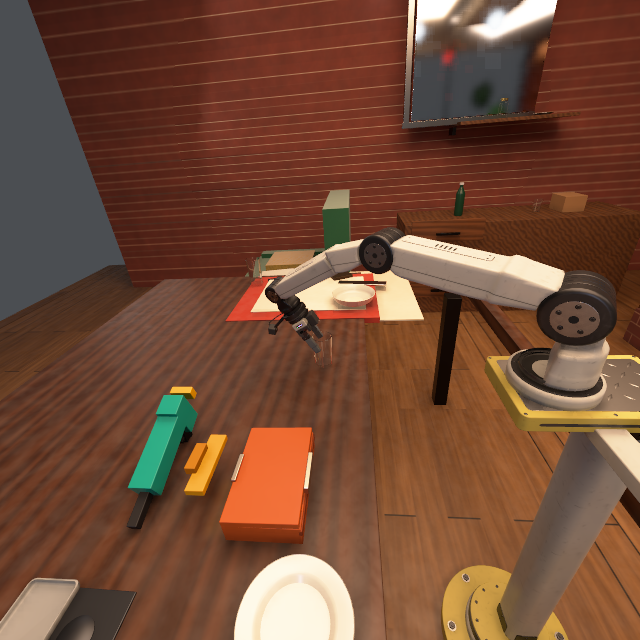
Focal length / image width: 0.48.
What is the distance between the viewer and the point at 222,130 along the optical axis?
3115mm

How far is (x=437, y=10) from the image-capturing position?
240.8 cm

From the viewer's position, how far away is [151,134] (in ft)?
10.45

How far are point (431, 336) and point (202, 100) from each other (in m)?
2.96

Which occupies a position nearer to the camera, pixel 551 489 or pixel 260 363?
pixel 551 489

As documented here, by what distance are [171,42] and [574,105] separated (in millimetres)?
3520

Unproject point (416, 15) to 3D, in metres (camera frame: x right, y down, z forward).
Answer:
(0.725, -2.287, 2.444)

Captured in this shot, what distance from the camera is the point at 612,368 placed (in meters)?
0.57

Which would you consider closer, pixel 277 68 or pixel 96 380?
pixel 96 380

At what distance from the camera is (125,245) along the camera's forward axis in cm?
376.6

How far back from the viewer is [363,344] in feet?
3.63

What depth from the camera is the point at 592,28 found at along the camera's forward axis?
2555mm

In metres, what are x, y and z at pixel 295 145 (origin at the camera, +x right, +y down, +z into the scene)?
(-0.235, -1.675, 3.123)

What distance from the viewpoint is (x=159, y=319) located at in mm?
1387

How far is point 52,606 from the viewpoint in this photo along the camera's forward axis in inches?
19.95

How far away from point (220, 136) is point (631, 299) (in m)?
4.04

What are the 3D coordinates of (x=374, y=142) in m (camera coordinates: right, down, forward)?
(0.512, -1.666, 3.055)

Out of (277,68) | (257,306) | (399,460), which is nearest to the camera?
(257,306)

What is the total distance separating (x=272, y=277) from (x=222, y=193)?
214.0cm

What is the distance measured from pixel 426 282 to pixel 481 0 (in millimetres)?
3049

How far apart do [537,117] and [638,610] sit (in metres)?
3.05

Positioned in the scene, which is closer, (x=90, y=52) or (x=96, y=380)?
(x=96, y=380)

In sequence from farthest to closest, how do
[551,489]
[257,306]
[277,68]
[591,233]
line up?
[277,68], [591,233], [257,306], [551,489]
